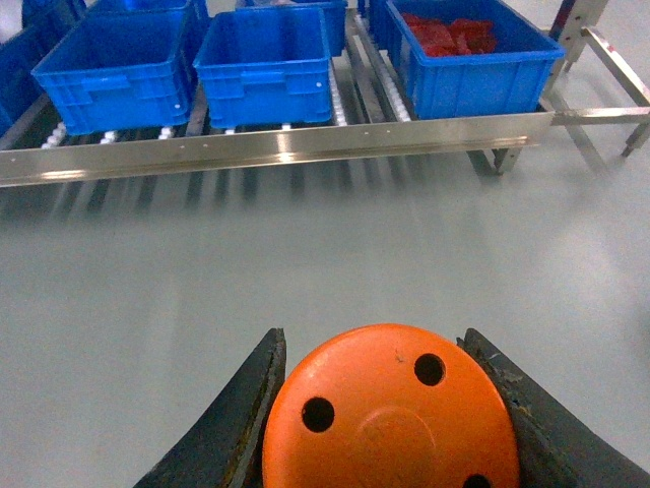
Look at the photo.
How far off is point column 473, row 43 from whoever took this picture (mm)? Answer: 1287
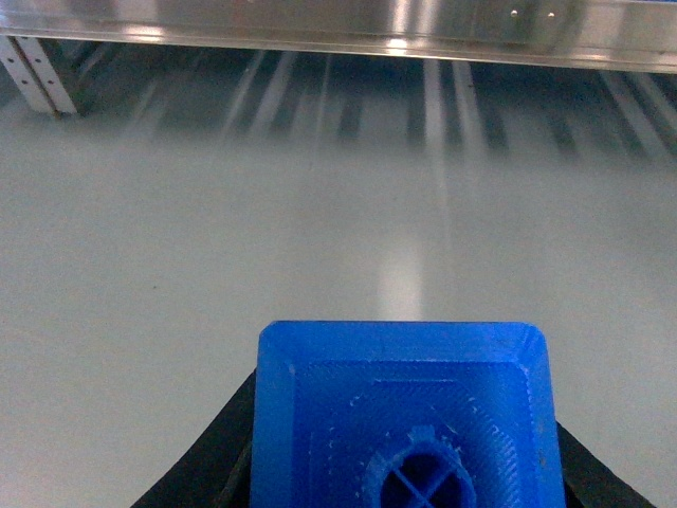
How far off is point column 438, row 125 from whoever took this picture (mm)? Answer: 1095
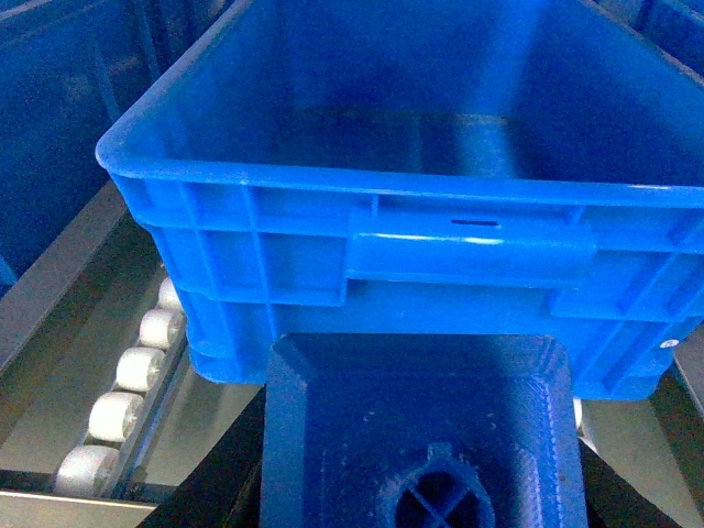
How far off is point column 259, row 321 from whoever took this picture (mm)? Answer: 243
